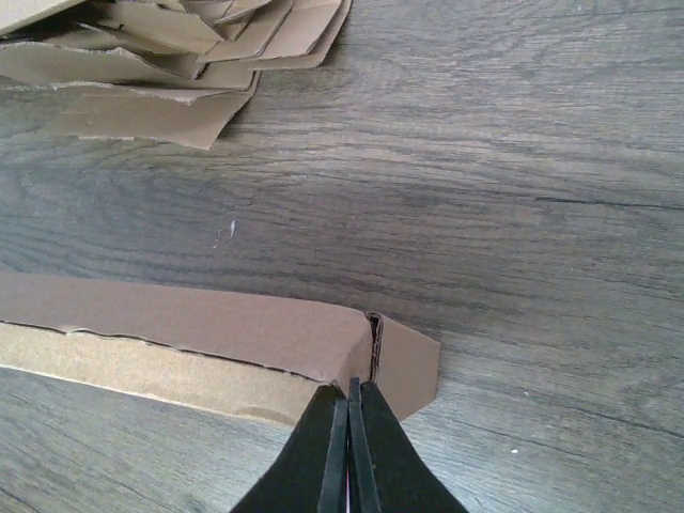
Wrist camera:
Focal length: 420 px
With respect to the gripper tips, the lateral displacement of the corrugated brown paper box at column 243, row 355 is 26 mm left.
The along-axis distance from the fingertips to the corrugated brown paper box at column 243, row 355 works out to 11 mm.
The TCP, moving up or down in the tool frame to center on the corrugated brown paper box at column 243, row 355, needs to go 5 mm up.
